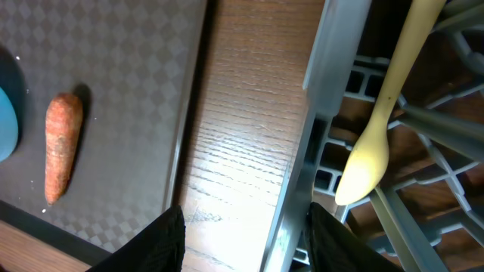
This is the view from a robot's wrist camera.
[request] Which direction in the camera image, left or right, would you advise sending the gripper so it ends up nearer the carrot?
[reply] left
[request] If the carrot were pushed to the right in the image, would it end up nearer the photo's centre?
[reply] yes
